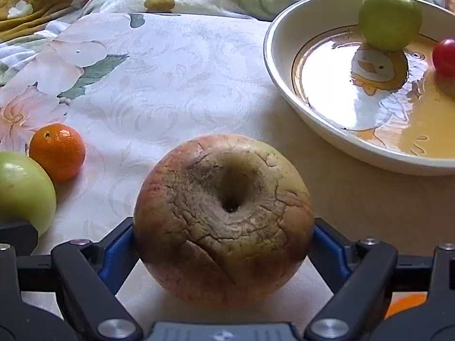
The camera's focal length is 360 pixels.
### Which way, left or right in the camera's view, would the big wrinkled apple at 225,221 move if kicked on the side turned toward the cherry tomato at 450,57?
left

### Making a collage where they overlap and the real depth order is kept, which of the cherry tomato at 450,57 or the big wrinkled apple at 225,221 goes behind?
the cherry tomato

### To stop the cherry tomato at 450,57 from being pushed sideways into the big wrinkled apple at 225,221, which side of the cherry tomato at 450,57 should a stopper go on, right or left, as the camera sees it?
left

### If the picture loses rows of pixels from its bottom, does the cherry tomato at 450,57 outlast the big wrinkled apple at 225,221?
yes

